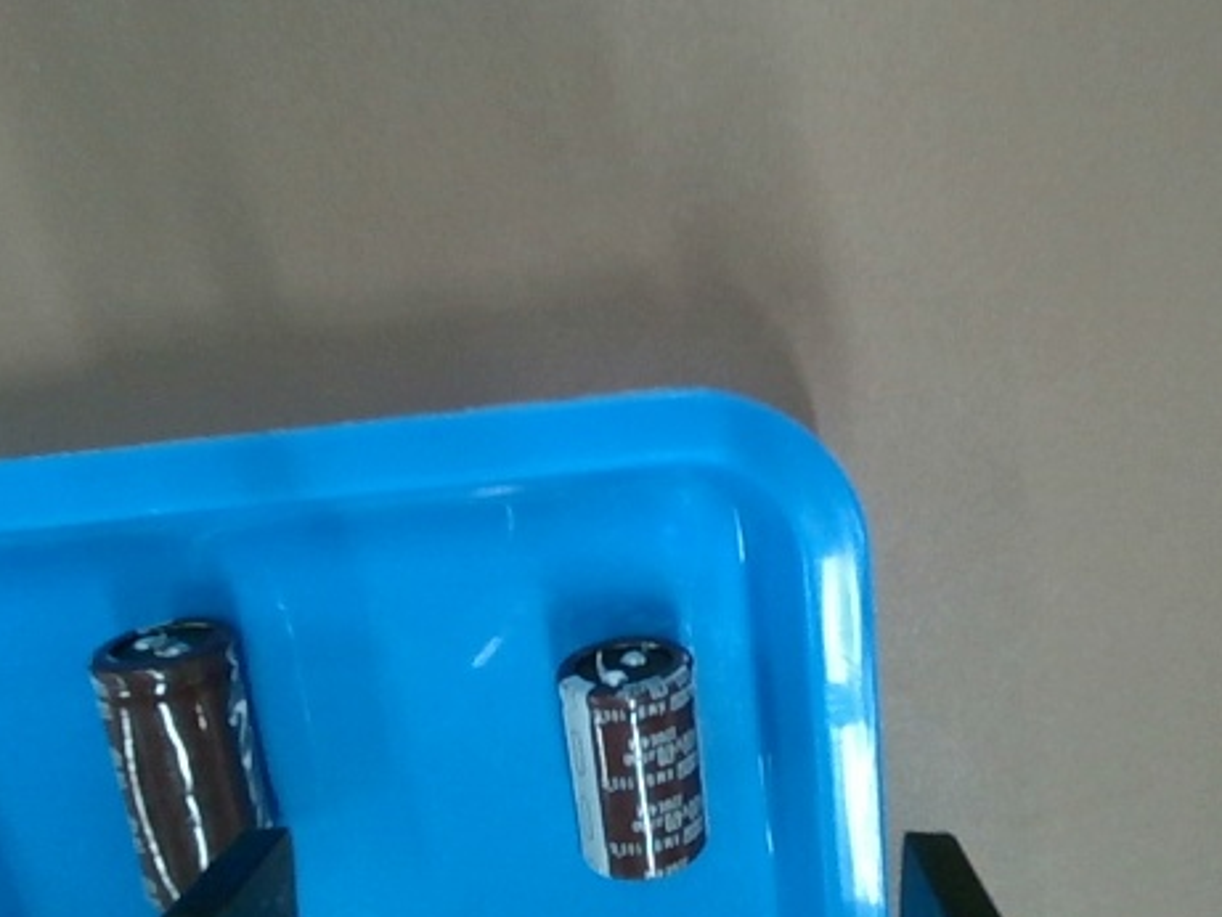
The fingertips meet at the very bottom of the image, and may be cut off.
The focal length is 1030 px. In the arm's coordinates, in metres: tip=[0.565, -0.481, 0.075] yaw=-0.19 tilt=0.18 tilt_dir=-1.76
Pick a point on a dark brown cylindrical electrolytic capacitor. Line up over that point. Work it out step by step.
Dark brown cylindrical electrolytic capacitor: pixel (629, 687)
Spot straight below the gripper: (613, 733)
Offset right in the picture: about 0.003 m
Offset up in the picture: about 0.010 m
Picture right, in the arm's axes = (cos(yaw), sin(yaw)) = (cos(-0.19), sin(-0.19)) = (0.982, -0.189)
Picture up, in the arm's axes = (-sin(yaw), cos(yaw)) = (0.189, 0.982)
Move = offset right * picture right + offset up * picture up = 0.003 * (0.982, -0.189) + 0.010 * (0.189, 0.982) = (0.005, 0.009) m
New position = tip + move = (0.565, -0.481) + (0.005, 0.009) = (0.570, -0.472) m
Distance to move = sqrt(0.005^2 + 0.009^2) = 0.010 m
Lined up to begin with (within 0.02 m)? 0.010 < 0.02, so yes
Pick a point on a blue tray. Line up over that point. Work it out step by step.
Blue tray: pixel (409, 568)
Spot straight below the gripper: (613, 733)
Offset right in the picture: about -0.048 m
Offset up in the picture: about 0.026 m
Picture right, in the arm's axes = (cos(yaw), sin(yaw)) = (cos(-0.19), sin(-0.19)) = (0.982, -0.189)
Picture up, in the arm's axes = (-sin(yaw), cos(yaw)) = (0.189, 0.982)
Move = offset right * picture right + offset up * picture up = -0.048 * (0.982, -0.189) + 0.026 * (0.189, 0.982) = (-0.042, 0.035) m
New position = tip + move = (0.565, -0.481) + (-0.042, 0.035) = (0.523, -0.446) m
Distance to move = sqrt((-0.042)^2 + 0.035^2) = 0.055 m
Lined up to begin with (within 0.02 m)? 0.055 >= 0.02, so no
